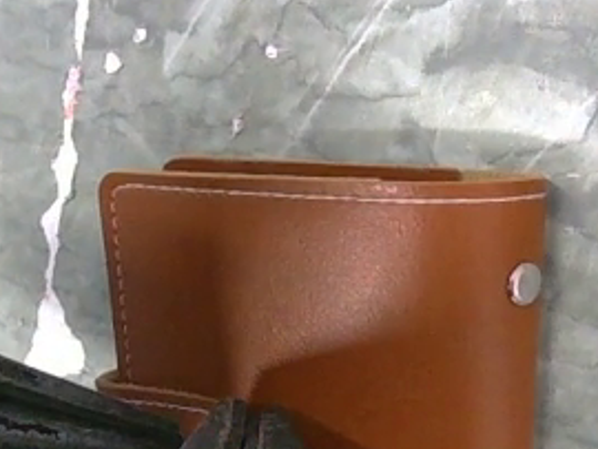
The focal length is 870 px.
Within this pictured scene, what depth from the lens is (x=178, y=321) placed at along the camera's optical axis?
155mm

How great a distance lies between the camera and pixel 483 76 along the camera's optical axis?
0.459 feet

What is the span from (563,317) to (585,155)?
26 millimetres

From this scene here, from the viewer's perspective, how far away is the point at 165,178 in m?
0.152

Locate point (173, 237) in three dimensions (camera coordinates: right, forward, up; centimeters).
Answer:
(-2.2, 15.3, -0.3)

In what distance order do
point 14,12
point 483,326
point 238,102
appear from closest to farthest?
point 483,326 < point 238,102 < point 14,12

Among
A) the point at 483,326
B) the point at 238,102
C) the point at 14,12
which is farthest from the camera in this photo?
the point at 14,12

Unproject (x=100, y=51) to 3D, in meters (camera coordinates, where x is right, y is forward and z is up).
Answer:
(-0.039, 0.175, 0.034)

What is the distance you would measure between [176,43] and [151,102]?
13mm

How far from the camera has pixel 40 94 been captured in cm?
18.4

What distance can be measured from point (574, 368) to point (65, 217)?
0.108 m

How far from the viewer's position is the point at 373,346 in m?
0.138

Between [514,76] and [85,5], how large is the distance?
0.086 metres

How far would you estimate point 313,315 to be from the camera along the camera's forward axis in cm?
14.2

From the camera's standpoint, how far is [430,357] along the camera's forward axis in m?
0.134

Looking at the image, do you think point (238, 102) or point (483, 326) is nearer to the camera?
point (483, 326)

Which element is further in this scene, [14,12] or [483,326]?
[14,12]

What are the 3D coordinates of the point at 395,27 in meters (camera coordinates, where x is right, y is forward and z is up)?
(0.016, 0.146, 0.032)

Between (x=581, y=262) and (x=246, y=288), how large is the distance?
54 mm

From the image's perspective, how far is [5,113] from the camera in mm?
189

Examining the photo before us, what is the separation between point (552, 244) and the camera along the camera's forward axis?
5.45 inches
